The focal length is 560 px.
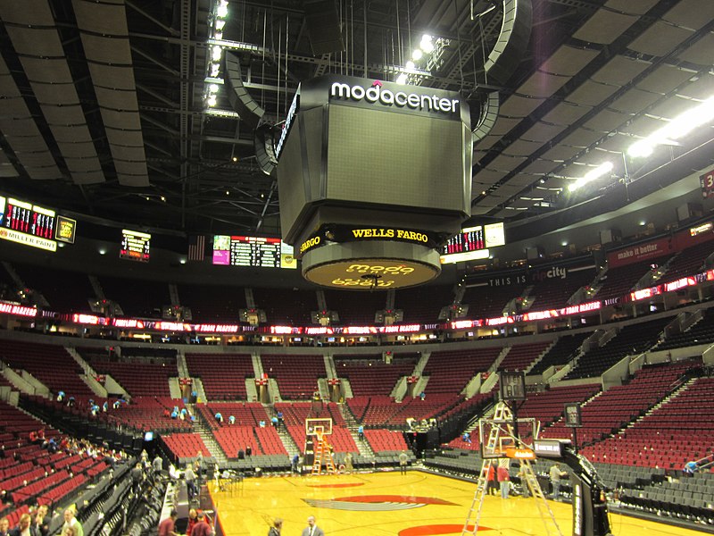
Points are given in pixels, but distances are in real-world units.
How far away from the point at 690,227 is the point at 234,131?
26.2m

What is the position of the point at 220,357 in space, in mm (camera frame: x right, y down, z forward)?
(-10073, 6595, 41500)

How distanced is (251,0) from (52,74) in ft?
21.7

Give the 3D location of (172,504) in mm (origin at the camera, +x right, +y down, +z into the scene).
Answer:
(-4242, 5434, 12992)

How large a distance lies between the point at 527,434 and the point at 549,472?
24.5 feet

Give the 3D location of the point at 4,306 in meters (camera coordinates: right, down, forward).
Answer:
(-19.01, 2.10, 30.47)

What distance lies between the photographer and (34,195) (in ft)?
107

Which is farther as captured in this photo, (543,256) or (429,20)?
(543,256)

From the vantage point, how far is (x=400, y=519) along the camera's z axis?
16109 mm

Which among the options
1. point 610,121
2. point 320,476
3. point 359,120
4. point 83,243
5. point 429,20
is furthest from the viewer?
point 83,243

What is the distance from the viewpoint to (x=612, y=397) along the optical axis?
1116 inches

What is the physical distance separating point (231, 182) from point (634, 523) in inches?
949

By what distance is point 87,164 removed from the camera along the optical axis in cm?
2406

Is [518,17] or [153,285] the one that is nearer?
[518,17]

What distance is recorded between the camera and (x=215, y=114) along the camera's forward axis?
70.2ft

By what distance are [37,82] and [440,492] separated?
19.8 m

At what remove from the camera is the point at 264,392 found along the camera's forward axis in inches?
1544

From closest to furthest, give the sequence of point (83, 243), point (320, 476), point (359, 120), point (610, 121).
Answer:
point (359, 120) → point (610, 121) → point (320, 476) → point (83, 243)

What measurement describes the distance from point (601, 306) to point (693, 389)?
10.5m

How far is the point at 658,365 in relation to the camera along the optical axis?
29.2m

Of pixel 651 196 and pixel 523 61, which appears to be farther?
pixel 651 196

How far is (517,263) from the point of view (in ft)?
140

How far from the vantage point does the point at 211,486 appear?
2375 cm
